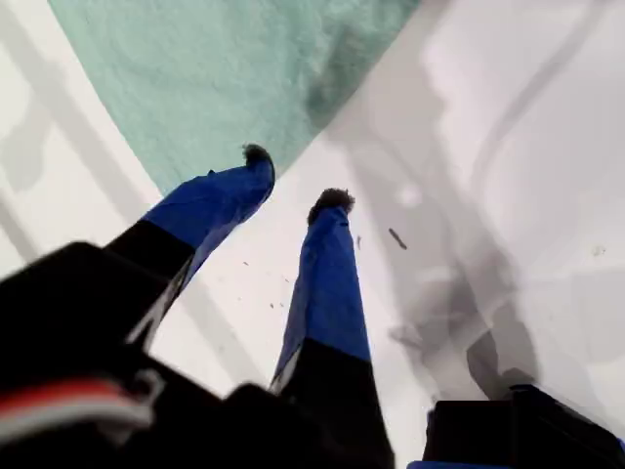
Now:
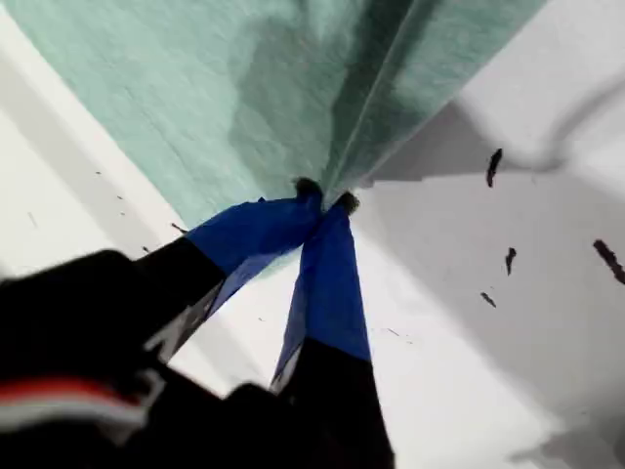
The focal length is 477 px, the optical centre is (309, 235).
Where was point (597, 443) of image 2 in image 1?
[427, 344]
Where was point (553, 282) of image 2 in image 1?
[390, 243]
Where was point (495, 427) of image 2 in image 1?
[377, 347]
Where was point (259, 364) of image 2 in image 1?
[235, 333]
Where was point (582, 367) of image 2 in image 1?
[411, 293]
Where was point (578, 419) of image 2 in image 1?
[415, 329]
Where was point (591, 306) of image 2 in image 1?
[407, 254]
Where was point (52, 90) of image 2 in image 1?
[125, 152]
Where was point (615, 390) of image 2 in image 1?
[428, 304]
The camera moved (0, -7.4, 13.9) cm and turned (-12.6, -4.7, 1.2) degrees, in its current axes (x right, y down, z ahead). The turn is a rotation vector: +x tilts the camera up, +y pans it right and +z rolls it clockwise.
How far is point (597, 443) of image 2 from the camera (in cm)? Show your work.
In image 1: (427, 344)
Lens distortion: small
Corrected for the turn = (427, 344) rotated by (12.6, 4.7, -1.2) degrees = (467, 236)
Parallax in y = 236 - 443 = -207 px
Pixels from centre = 236 - 235 = 1 px
Depth = (focal length * move down - pixels from centre * move ahead) / parallax = (477 * (-7.4) - 1 * 13.9) / (-207) = (-3529.8 - 13.9) / (-207) = -3543.7 / (-207) = 17.1 cm
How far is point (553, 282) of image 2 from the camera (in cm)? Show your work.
In image 1: (390, 243)
Lens distortion: small
Corrected for the turn = (390, 243) rotated by (12.6, 4.7, -1.2) degrees = (432, 134)
Parallax in y = 134 - 282 = -148 px
Pixels from centre = 134 - 235 = -101 px
Depth = (focal length * move down - pixels from centre * move ahead) / parallax = (477 * (-7.4) - (-101) * 13.9) / (-148) = (-3529.8 - (-1403.9)) / (-148) = -2125.9 / (-148) = 14.4 cm
